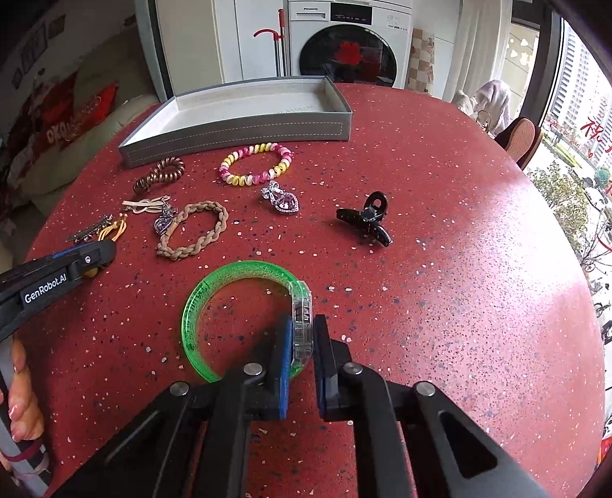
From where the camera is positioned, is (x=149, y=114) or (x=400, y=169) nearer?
(x=400, y=169)

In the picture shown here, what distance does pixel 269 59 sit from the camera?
953 mm

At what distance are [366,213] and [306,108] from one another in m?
0.243

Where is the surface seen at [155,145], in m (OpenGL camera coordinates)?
(-0.175, 0.126, -0.223)

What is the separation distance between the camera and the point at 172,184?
21.2 centimetres

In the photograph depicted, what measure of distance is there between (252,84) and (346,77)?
36.67 inches

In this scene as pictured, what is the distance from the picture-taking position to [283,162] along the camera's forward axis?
0.211 metres

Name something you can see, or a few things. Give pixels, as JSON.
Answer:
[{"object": "green bangle", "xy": [229, 277]}]

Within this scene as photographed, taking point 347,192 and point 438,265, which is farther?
point 347,192

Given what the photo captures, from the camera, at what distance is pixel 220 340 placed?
0.403 feet

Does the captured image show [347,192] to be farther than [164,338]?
Yes

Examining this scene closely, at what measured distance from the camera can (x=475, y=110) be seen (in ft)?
1.907

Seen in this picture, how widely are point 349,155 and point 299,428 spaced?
237 millimetres

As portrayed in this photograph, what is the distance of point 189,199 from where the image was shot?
196 mm

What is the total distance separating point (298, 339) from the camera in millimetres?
115

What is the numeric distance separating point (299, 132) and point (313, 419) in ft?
0.824

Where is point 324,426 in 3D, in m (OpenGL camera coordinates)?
(0.010, -0.088, -0.095)

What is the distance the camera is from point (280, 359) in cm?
8.1
